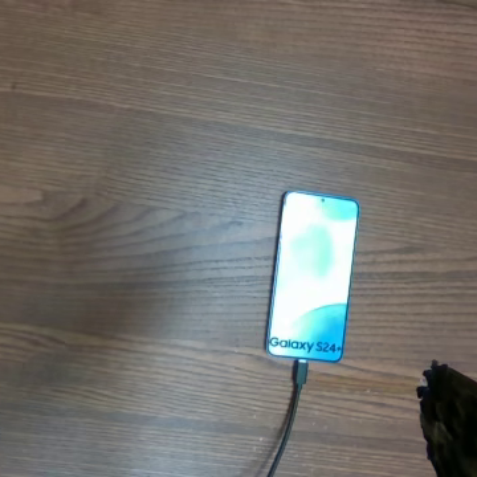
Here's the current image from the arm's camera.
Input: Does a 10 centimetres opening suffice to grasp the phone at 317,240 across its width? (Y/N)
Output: Y
